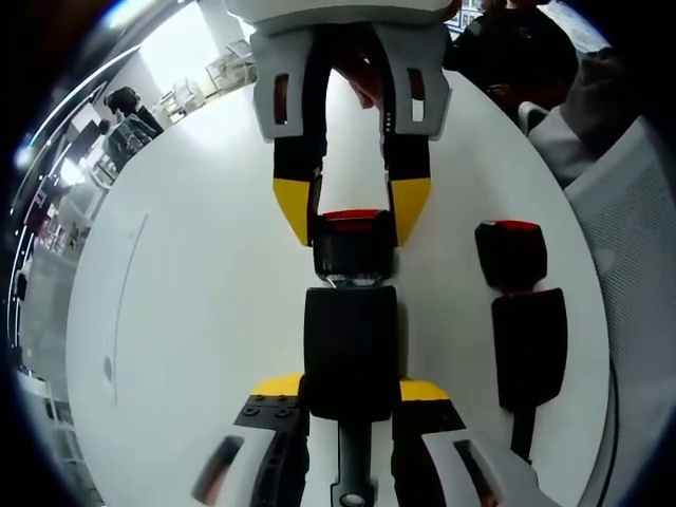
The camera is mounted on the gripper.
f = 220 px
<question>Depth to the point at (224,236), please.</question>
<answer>17.3 cm</answer>
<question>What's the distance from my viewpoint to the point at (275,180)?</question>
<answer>10.7 cm</answer>
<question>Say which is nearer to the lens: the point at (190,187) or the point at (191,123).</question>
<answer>the point at (190,187)</answer>
